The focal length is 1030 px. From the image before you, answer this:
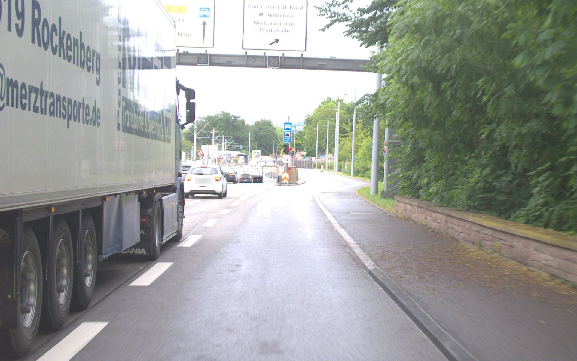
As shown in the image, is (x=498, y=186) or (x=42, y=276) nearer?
(x=42, y=276)

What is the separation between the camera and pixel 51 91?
315 inches

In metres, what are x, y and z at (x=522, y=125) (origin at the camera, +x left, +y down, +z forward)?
(-3.85, -0.83, 16.77)

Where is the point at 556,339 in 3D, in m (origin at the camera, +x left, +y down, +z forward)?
(-2.26, 1.35, 8.63)

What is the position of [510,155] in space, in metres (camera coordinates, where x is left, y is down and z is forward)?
(-4.25, -0.41, 19.55)

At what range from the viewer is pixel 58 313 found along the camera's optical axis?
8.71m

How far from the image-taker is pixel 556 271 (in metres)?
12.8

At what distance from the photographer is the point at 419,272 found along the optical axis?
14.1m

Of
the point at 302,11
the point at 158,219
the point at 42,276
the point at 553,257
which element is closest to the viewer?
the point at 42,276

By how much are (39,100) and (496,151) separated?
13515 millimetres

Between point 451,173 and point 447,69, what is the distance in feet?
19.1

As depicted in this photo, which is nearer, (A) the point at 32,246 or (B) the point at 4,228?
(B) the point at 4,228

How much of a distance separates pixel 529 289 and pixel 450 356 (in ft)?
13.4

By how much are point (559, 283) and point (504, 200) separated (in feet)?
21.6

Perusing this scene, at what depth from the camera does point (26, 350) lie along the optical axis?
836 cm

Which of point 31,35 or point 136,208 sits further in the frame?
point 136,208

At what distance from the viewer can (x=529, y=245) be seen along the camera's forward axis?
1423 cm

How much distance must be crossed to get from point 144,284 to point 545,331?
5.61 m

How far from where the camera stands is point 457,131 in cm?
2142

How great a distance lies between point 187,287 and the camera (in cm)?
1271

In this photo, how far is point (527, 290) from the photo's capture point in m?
11.9

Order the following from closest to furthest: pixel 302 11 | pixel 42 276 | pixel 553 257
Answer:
pixel 42 276 → pixel 553 257 → pixel 302 11

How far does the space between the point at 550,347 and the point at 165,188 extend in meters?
8.35
